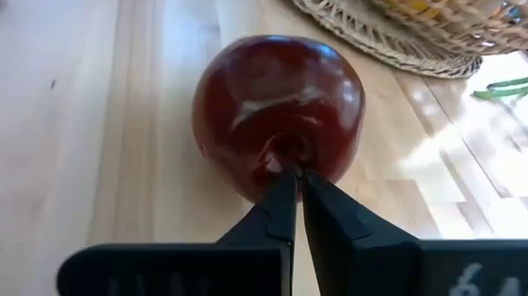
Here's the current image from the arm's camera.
What is the remaining forward travel for the fingers to reach the basket at 481,17 in m? 0.204 meters more.
Tell me the sideways distance I'd have to cover to line up with the basket at 481,17. [m] About 0.186 meters right, I think.
From the end effector's own viewpoint, up or down to point at the basket at 481,17? Move the hand up.
